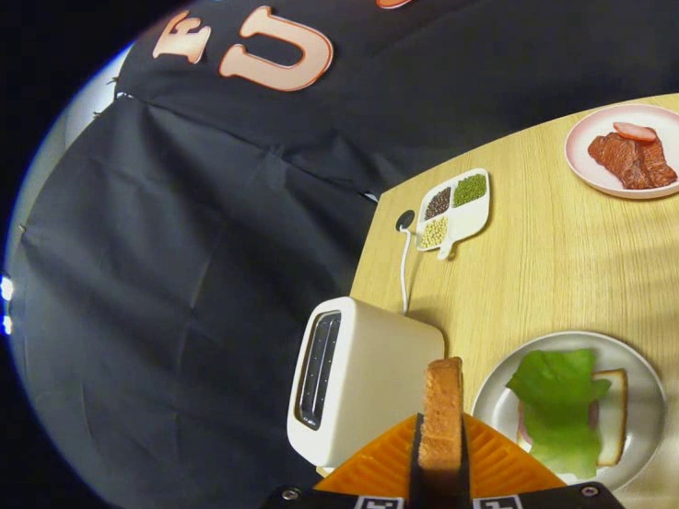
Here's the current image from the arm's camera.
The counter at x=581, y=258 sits 25.6 cm from the camera.
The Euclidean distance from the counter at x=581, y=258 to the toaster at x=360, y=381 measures 28.9 cm.
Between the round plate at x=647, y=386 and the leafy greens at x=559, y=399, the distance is 8.2 cm.
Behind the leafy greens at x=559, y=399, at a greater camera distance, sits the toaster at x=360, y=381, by 10.5 cm.
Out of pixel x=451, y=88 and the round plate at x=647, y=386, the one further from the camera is pixel x=451, y=88.
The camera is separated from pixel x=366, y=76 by 57.0 cm.
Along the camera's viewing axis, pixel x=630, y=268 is 19.7 cm out.
